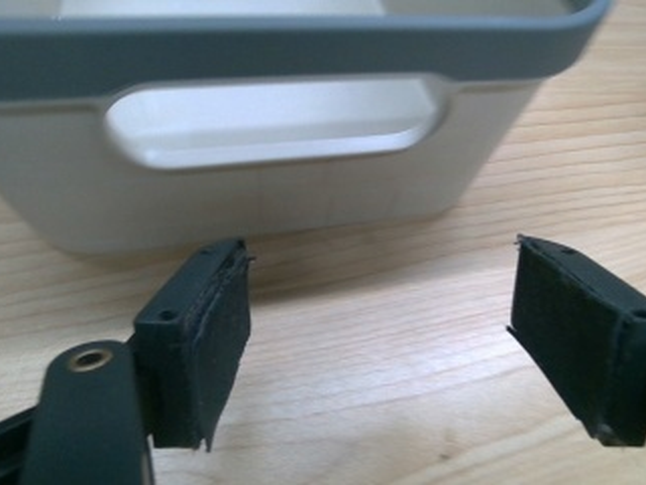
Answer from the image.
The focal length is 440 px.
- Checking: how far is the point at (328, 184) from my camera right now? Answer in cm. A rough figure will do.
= 14
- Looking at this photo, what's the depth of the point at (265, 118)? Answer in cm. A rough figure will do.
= 21
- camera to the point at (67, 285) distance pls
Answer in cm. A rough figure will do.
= 15
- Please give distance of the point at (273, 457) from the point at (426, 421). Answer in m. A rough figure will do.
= 0.05
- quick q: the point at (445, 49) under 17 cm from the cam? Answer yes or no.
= yes
